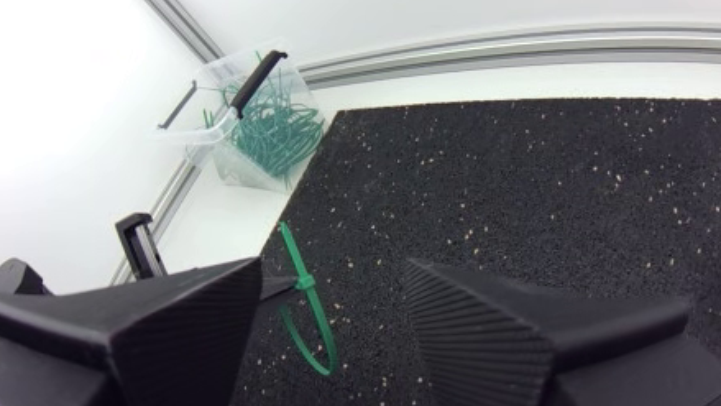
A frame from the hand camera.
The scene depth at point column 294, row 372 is 14.8 inches.
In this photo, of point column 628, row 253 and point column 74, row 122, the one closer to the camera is point column 628, row 253.
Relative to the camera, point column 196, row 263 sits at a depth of 23.5 inches.
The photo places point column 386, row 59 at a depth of 23.0 inches.
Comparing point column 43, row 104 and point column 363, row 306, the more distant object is point column 43, row 104.
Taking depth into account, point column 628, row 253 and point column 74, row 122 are 34.9 inches apart.
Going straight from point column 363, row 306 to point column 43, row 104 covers 27.3 inches.
